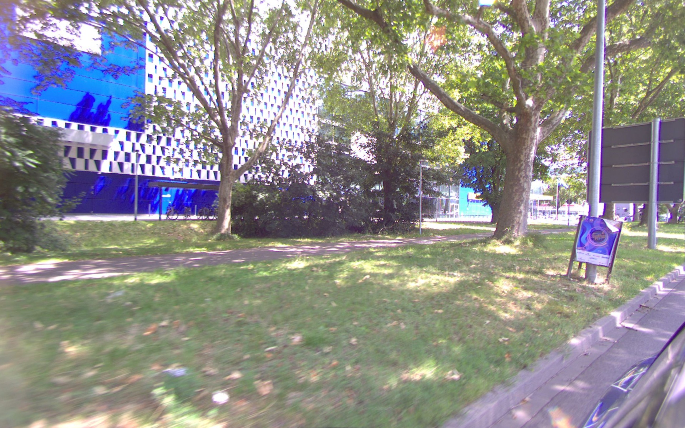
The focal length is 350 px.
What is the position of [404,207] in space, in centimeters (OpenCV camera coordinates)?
(476, -15, 2536)

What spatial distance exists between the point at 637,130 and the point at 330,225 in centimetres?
1486

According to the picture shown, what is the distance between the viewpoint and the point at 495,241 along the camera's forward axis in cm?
1111

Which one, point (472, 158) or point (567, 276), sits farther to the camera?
point (472, 158)

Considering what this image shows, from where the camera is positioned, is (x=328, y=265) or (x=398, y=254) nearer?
(x=328, y=265)

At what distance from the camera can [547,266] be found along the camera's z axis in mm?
7868

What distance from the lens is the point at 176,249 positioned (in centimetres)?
1340

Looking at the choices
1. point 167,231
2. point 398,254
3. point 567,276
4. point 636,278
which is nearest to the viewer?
point 567,276

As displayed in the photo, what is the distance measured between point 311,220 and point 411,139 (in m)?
9.02

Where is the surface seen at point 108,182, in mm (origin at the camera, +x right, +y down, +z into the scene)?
(-16793, -1916, 25916)

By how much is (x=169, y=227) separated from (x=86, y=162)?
943 centimetres

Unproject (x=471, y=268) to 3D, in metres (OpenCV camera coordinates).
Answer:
(2.71, 1.14, 7.20)

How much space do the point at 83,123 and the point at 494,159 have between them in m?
35.6

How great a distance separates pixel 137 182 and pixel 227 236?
13044 mm

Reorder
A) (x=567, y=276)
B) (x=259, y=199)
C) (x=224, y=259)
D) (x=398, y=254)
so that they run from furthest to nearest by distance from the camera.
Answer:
(x=259, y=199) > (x=224, y=259) > (x=398, y=254) > (x=567, y=276)

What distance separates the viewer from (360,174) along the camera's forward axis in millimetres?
20989

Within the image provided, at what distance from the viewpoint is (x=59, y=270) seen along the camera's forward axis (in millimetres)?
8728

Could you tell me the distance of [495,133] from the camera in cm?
1172

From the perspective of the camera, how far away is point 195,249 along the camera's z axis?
1319cm

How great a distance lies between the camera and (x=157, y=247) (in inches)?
580

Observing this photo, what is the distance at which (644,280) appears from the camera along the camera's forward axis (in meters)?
7.02

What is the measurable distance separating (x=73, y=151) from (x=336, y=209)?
1900cm

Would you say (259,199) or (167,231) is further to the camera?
(167,231)
